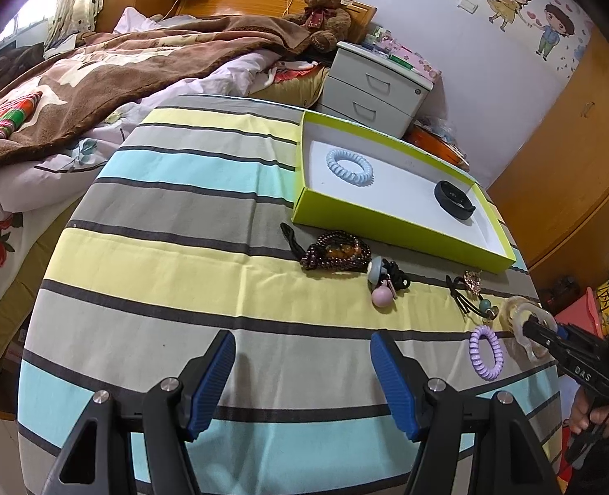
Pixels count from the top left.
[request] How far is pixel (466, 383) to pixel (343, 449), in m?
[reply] 0.121
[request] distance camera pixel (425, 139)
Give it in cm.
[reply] 106.2
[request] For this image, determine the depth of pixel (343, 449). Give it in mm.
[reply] 108
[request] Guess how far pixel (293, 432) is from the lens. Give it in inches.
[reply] 4.3
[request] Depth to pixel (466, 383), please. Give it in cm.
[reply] 15.4
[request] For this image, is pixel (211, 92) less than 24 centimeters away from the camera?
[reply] Nope.
